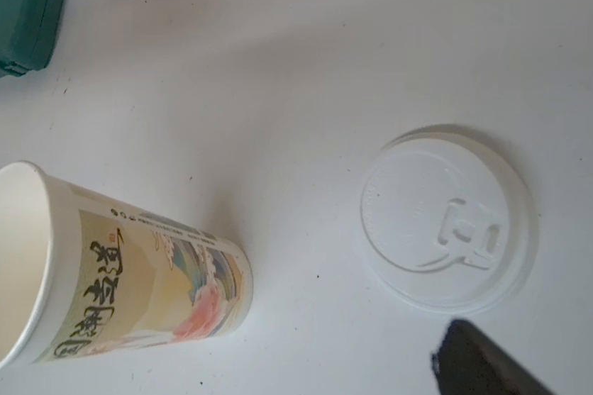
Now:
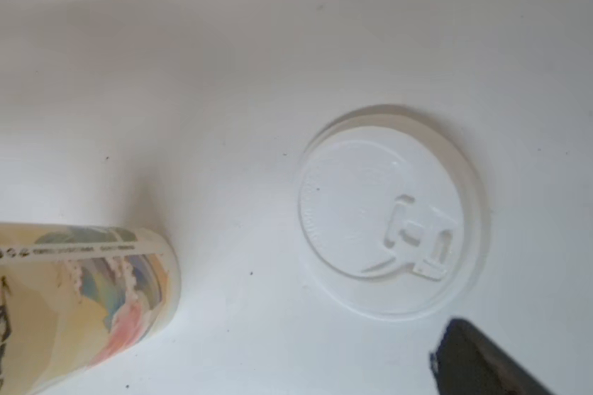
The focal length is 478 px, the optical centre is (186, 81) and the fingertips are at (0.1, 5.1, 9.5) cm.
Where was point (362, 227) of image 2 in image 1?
[418, 227]
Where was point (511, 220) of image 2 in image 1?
[558, 221]
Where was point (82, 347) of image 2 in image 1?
[171, 310]
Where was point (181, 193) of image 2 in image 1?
[255, 207]
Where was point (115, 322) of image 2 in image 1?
[197, 298]
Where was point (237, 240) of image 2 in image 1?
[305, 245]
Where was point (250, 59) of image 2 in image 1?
[319, 90]
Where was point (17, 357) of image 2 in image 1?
[125, 294]
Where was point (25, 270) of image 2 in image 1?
[132, 230]
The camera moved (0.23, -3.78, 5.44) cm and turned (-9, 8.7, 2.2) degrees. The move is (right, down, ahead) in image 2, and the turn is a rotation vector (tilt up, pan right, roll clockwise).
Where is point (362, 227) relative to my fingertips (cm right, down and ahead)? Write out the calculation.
Match in image 1: (418, 227)
Lens distortion: small
With the camera's turn undone = (418, 227) rotated by (9, -8.7, -2.2) degrees = (332, 135)
Parallax in y = 135 - 227 = -92 px
Pixels from centre = 135 - 81 = 54 px
Depth = (focal length · move down - pixels from centre · move ahead) / parallax = (478 · (-3.78) - 54 · 5.44) / (-92) = (-1806.84 - 293.76) / (-92) = -2100.6 / (-92) = 22.8 cm
Right of the camera ≈ 8.4 cm
Down from the camera ≈ 6.5 cm
From the fingertips = (right, down, depth) - fingertips = (8.4, 6.5, 22.8) - (0.1, 5.1, 9.5) = (8.3, 1.4, 13.3) cm
Would the fingertips close on that exact spot? no
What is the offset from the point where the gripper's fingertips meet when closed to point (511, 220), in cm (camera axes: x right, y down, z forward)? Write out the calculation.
Match in image 1: (558, 221)
Lens distortion: small
With the camera's turn undone = (558, 221) rotated by (9, -8.7, -2.2) degrees = (448, 122)
Parallax in y = 122 - 220 = -98 px
Pixels from centre = 122 - 81 = 41 px
Depth = (focal length · move down - pixels from centre · move ahead) / parallax = (478 · (-3.78) - 41 · 5.44) / (-98) = (-1806.84 - 223.04) / (-98) = -2029.88 / (-98) = 20.7 cm
Right of the camera ≈ 14.1 cm
Down from the camera ≈ 5.6 cm
From the fingertips = (right, down, depth) - fingertips = (14.1, 5.6, 20.7) - (0.1, 5.1, 9.5) = (14.0, 0.5, 11.2) cm
Would the fingertips close on that exact spot? no
